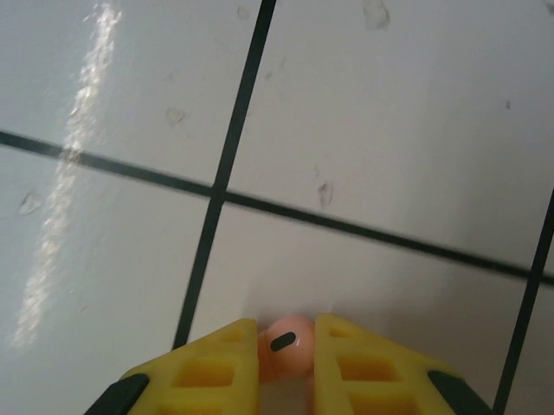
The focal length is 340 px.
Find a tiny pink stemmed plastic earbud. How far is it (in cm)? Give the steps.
Position in the image: (287, 343)
Edges: (284, 317), (288, 378)
Apparent size = √((288 - 284)² + (378 - 317)²) = 61 px
Real size ≈ 1.6 cm
Depth = focal length × real size / apparent size = 340 × 1.6 / 61 = 8.9 cm
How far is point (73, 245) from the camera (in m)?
0.096
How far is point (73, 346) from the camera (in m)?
0.097
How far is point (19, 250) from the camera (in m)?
0.095
